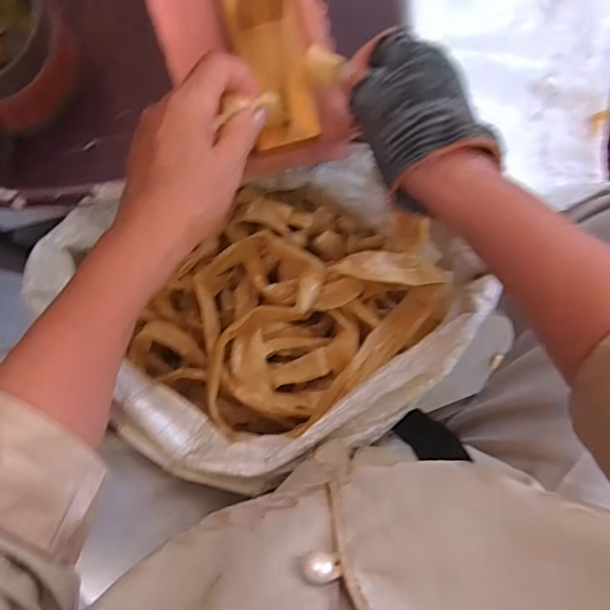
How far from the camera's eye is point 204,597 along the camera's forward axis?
0.171 metres

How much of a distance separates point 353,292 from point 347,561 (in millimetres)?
269

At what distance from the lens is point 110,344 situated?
0.284m

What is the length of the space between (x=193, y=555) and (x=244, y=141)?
0.799ft

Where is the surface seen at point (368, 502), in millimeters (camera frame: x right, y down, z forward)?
(24, 77, 190)

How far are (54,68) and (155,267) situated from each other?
18.7 cm

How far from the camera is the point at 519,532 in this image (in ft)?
0.556

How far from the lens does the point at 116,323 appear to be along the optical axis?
28.2 cm

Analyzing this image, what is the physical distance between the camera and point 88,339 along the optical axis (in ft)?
0.906

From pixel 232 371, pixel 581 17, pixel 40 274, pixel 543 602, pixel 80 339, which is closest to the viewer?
pixel 543 602

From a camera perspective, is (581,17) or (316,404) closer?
(316,404)

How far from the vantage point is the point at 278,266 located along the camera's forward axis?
451 millimetres

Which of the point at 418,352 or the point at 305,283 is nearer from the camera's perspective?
the point at 418,352

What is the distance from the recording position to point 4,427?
0.831 feet

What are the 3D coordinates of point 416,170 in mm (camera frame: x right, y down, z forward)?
(64, -76, 316)

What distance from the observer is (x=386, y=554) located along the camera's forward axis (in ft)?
0.567

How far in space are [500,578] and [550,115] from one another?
56.9 centimetres

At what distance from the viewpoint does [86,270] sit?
28.8cm

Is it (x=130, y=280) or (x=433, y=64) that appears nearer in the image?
(x=130, y=280)

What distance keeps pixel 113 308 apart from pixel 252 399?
0.160m

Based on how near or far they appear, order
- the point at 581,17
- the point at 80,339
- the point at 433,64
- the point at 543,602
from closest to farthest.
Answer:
the point at 543,602 → the point at 80,339 → the point at 433,64 → the point at 581,17

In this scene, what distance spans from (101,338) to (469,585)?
8.65 inches

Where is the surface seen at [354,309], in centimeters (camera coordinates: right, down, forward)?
(4.0, 0.7, 42.7)
